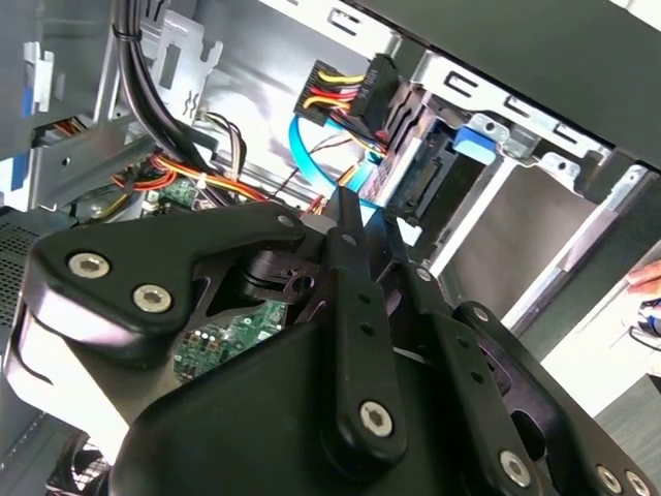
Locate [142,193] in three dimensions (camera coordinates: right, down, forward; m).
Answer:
(-0.154, -0.042, 0.334)

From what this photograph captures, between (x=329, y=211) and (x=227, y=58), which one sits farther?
(x=227, y=58)

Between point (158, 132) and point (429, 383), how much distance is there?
0.642 feet

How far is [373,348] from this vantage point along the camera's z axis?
0.077 metres

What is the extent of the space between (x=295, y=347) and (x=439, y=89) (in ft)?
0.371

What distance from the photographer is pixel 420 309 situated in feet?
0.349

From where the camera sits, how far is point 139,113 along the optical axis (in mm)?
203

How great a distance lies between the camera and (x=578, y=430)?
0.086 m

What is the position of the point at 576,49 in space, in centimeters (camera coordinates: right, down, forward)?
(8.3, -6.6, 13.6)

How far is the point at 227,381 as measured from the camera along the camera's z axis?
6.6cm

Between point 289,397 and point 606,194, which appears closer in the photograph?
point 289,397

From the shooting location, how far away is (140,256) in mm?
76

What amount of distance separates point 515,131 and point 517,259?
0.104 m

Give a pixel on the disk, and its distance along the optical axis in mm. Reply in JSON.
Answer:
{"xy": [428, 182], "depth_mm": 182}

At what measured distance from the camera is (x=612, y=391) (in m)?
0.431

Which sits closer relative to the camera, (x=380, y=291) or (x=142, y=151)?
(x=380, y=291)

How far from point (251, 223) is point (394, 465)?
64 mm

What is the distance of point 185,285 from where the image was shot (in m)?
0.075
